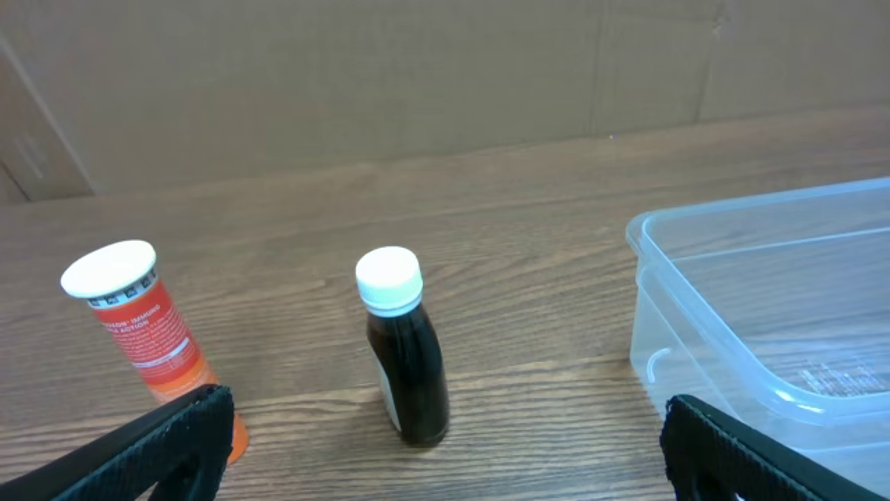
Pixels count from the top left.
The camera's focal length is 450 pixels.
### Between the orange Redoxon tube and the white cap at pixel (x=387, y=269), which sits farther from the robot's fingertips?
orange Redoxon tube

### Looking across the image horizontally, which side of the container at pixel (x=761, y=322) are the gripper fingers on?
left

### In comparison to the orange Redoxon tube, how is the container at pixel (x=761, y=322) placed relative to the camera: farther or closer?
farther

